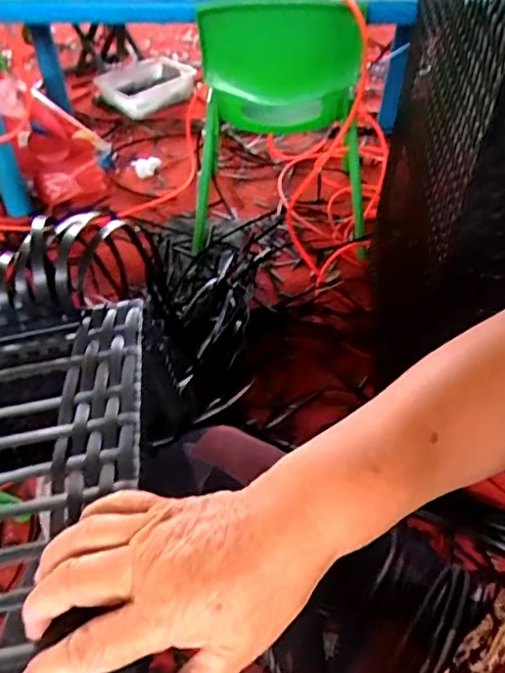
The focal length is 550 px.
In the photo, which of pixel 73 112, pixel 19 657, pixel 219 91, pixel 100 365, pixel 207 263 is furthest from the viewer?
pixel 73 112

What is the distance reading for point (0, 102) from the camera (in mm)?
1343

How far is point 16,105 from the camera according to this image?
132.9cm

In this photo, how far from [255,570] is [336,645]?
16.2 centimetres

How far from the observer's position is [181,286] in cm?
113.6

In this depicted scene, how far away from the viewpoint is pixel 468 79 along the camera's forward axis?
1.702ft

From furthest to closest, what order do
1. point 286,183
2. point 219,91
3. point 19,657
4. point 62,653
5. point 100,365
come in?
point 286,183 > point 219,91 > point 100,365 > point 19,657 > point 62,653

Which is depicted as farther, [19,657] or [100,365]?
[100,365]

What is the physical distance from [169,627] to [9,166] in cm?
123.7

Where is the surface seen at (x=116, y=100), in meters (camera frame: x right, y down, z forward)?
(-0.398, -0.694, 1.635)

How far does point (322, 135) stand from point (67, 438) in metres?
1.25

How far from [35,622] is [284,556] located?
0.13m

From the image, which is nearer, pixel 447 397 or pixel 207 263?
pixel 447 397

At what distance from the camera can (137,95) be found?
1610 mm

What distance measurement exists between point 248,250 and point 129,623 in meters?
1.04

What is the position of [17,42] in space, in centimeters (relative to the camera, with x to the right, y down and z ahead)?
(-75.7, -94.6, 179.9)

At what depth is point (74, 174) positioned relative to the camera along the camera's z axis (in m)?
1.34

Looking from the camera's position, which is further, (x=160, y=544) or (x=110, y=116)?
(x=110, y=116)

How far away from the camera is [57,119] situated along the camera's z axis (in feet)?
4.22

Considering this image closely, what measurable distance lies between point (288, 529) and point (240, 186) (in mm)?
1218

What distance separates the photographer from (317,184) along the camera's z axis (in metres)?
1.29

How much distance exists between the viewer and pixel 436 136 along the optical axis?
63.5 cm

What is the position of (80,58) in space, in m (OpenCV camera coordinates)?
(-0.582, -0.944, 1.890)
